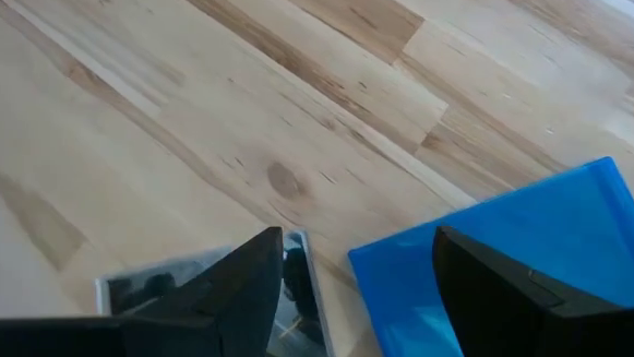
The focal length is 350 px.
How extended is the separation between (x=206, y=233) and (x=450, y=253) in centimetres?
19.0

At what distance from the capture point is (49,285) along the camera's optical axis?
0.249 meters

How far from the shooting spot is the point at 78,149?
10.46 inches

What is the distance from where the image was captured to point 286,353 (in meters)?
0.222

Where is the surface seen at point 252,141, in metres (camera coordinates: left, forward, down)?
(0.045, 0.251, -0.026)

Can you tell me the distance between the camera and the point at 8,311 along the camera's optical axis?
9.83 inches

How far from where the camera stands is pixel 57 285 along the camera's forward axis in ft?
0.816

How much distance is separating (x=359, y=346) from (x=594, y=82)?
23.4cm

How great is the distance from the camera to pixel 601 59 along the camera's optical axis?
233 mm

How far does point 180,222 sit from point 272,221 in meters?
0.065

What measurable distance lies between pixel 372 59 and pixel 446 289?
0.197m

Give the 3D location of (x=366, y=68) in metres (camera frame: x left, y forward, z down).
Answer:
(-0.035, 0.251, -0.079)

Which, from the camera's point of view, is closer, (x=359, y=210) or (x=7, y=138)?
(x=359, y=210)

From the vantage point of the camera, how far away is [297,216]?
238mm

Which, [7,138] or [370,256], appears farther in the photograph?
[7,138]

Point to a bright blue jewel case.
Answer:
(522, 256)

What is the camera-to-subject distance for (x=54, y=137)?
0.885 feet
